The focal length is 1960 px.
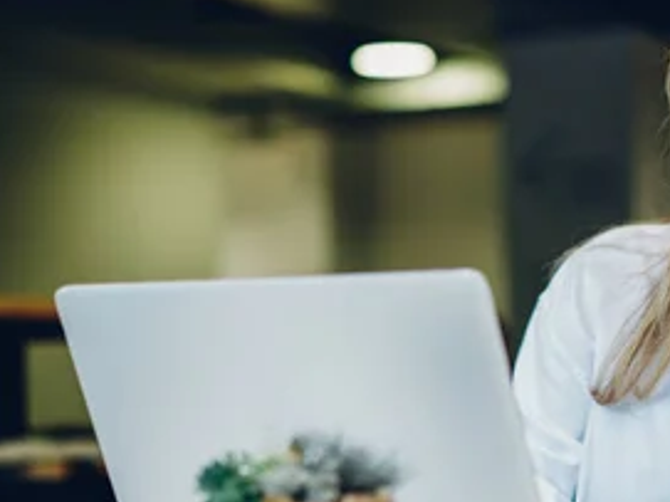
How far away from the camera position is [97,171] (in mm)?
11702

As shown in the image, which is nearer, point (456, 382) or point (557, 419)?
point (456, 382)

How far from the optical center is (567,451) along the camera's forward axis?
2.12 m

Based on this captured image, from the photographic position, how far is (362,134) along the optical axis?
45.4 ft

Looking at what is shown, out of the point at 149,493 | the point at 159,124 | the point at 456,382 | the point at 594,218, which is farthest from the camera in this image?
the point at 159,124

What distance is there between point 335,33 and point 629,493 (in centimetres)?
985

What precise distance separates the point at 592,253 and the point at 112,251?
971cm

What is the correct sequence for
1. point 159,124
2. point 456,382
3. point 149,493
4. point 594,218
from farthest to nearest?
point 159,124
point 594,218
point 149,493
point 456,382

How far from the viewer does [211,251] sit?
42.6ft

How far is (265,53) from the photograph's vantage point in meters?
11.8

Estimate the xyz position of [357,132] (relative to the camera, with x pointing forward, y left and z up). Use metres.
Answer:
(13.84, -0.16, 0.84)

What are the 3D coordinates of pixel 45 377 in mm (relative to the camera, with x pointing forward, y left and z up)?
(11580, 1696, -740)

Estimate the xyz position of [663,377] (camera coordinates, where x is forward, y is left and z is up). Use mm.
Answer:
(2030, -341, -131)

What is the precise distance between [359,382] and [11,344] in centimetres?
536

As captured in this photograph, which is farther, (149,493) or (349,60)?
(349,60)

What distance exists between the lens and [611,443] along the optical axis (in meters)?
2.06

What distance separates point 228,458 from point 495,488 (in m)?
0.19

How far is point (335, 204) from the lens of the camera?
13763 millimetres

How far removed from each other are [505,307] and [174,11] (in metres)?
2.50

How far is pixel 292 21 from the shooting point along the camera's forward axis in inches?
445

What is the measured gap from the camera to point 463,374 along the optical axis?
1.29 m

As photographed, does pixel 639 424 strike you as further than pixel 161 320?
Yes

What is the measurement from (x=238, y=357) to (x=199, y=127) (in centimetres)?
1150
